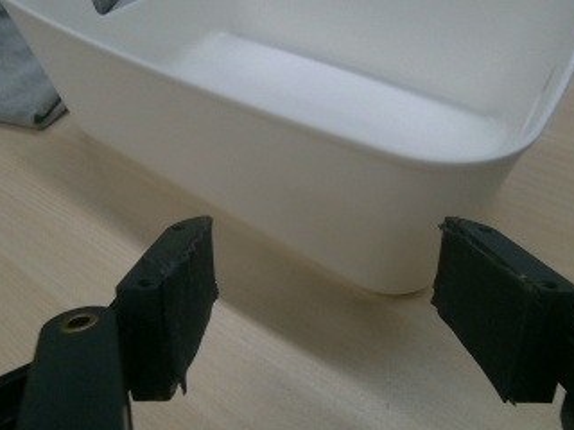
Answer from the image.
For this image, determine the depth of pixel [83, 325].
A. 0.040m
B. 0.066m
B.
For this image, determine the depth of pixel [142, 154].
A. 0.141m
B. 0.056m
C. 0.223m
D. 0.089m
C.
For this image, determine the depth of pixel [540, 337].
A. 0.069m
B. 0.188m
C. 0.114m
A.
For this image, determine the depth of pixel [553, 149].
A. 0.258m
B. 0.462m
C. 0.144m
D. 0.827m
A.
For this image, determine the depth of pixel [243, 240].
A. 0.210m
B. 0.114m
A.
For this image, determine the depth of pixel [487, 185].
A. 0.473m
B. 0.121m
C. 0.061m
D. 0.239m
B.
